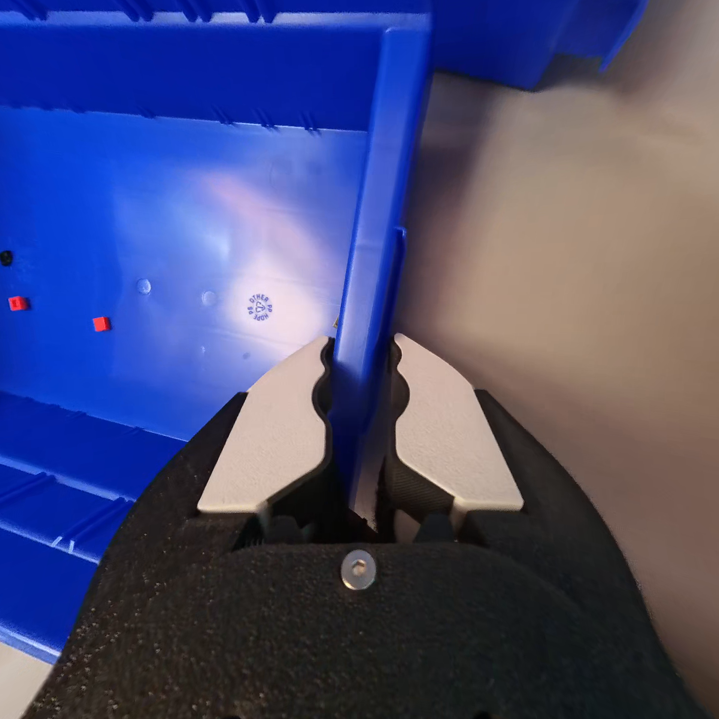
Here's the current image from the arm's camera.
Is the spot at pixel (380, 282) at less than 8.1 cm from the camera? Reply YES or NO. NO
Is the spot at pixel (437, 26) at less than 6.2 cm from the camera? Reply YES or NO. NO
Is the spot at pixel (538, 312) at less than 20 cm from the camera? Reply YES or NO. YES
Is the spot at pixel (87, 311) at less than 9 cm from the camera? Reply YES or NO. NO
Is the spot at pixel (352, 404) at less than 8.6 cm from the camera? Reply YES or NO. NO
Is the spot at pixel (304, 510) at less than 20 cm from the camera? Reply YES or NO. YES
